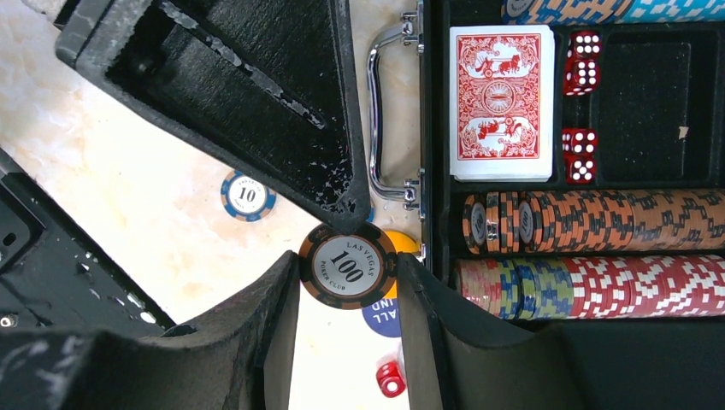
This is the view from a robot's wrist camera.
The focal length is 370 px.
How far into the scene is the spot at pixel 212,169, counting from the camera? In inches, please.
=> 10.5
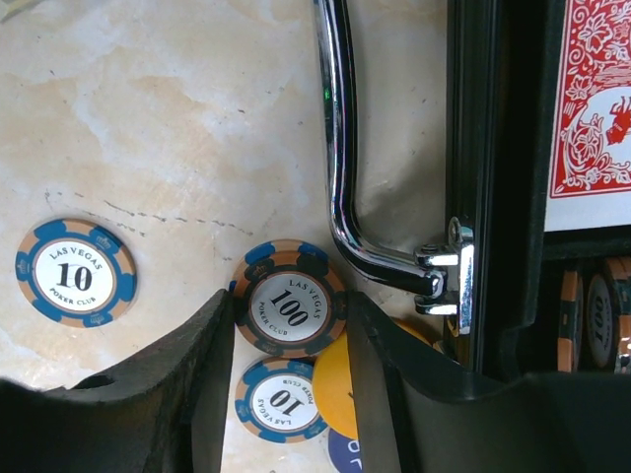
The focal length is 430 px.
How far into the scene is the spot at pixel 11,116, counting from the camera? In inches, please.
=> 5.0
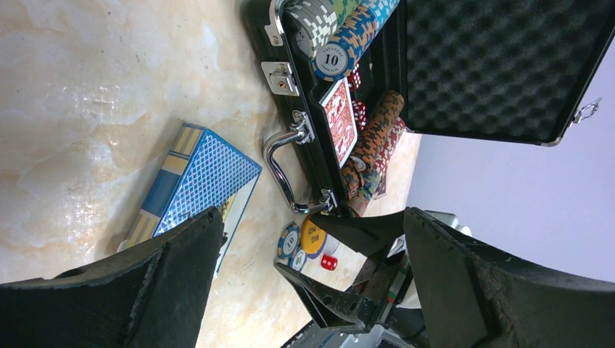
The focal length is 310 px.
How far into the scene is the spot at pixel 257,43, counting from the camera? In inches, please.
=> 8.6
